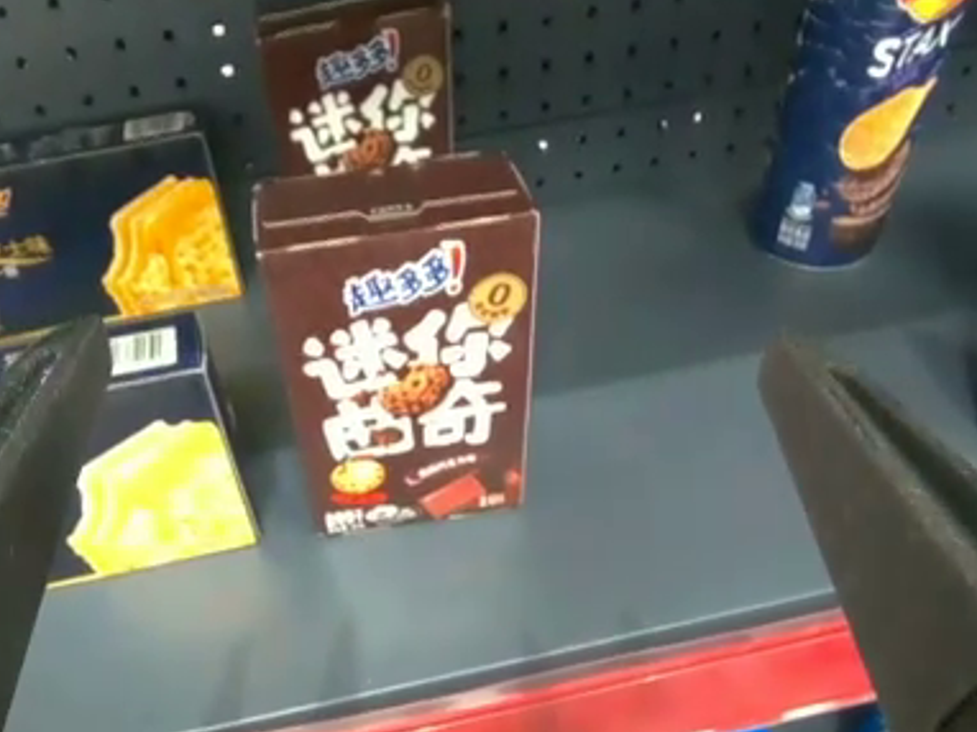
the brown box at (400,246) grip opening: 0.09 m.
